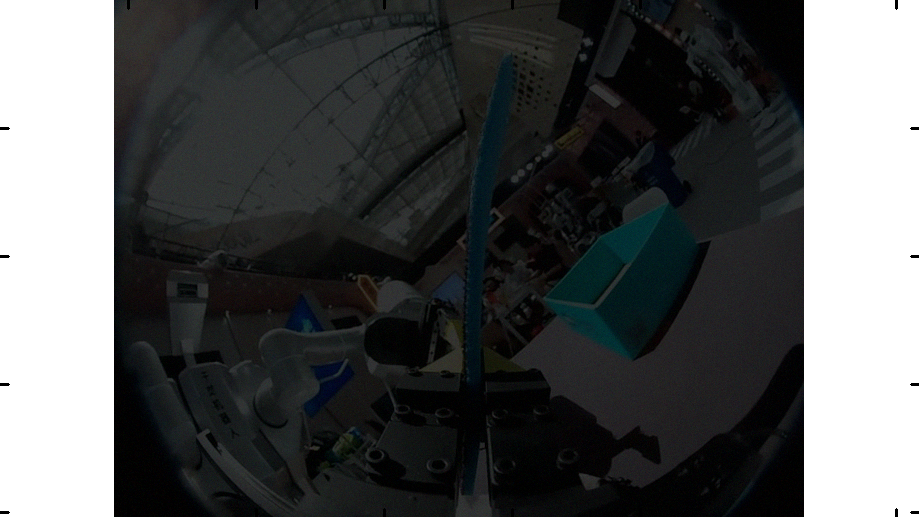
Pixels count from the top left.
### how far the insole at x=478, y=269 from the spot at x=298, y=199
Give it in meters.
About 5.25 m.

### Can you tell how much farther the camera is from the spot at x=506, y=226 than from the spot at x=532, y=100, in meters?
About 1.92 m.

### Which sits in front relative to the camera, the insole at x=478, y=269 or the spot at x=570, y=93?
The insole at x=478, y=269.

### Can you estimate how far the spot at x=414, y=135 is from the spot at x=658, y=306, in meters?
About 5.99 m.

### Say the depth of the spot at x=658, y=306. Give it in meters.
About 0.31 m.

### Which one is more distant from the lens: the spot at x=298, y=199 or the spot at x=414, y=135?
The spot at x=414, y=135.

